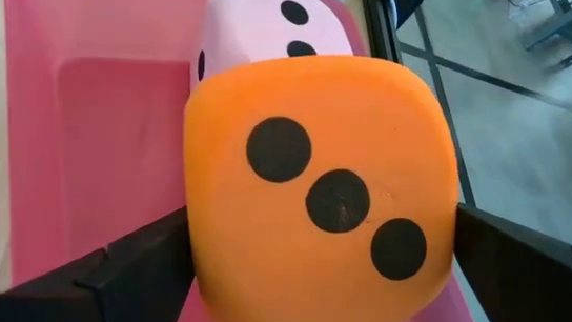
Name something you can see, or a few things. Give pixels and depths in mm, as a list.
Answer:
- orange die (321, 194): 84 mm

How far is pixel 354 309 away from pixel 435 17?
247.0 centimetres

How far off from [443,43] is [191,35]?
220.5 centimetres

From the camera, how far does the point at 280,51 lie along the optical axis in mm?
170

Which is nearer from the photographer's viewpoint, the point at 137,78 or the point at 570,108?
the point at 137,78

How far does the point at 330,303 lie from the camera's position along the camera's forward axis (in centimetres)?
8.6

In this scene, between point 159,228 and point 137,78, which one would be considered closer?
point 159,228

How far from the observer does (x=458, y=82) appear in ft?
6.422

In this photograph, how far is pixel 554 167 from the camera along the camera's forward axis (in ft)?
6.665

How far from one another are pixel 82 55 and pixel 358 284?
0.697ft

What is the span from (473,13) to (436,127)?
287.3 cm

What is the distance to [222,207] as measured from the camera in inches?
3.24

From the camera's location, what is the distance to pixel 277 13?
0.589 ft

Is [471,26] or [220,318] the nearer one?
[220,318]

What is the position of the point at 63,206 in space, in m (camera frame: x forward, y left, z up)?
(0.177, 0.113, -0.023)

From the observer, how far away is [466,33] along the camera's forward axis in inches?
88.19

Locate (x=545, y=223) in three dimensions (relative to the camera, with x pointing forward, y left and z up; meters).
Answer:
(1.766, -1.391, -0.336)

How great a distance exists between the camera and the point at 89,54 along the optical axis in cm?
21.3
